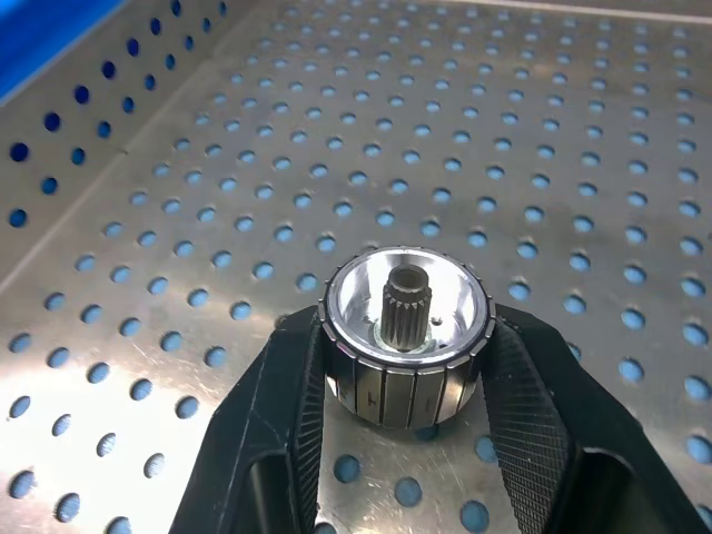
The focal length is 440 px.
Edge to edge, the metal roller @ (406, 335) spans 3.3 cm.
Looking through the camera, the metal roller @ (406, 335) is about 9.0 cm away.
